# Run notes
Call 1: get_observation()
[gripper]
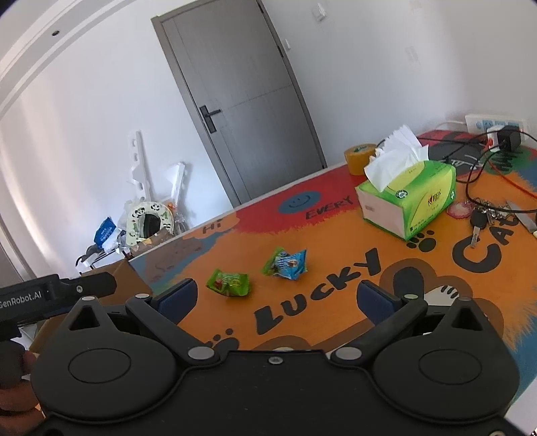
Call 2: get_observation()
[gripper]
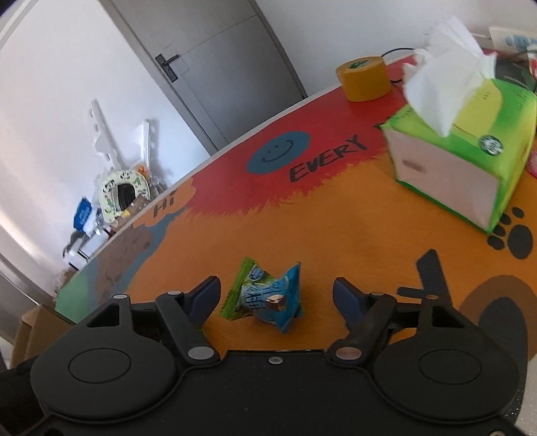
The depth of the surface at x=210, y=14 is 4.0 ft.
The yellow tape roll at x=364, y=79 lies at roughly 1.0 ft from the camera.
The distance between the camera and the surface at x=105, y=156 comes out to 4.7 ft.
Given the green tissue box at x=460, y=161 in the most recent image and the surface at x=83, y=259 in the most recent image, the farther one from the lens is the surface at x=83, y=259 in the most recent image.
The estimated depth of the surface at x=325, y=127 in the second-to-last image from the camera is 5.6 ft.
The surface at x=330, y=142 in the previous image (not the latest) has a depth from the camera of 5.7 ft.
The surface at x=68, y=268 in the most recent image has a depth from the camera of 6.1 ft.
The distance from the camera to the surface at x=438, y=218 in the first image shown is 1.0 ft.
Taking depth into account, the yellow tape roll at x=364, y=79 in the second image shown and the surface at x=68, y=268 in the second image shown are 9.2 ft apart.
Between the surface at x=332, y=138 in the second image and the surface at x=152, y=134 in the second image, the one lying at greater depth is the surface at x=152, y=134 in the second image.
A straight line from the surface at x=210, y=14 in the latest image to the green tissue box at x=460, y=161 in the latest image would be 6.0 ft long.
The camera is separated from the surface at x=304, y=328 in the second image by 0.5 ft.
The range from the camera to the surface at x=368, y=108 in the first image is 3.4 ft.
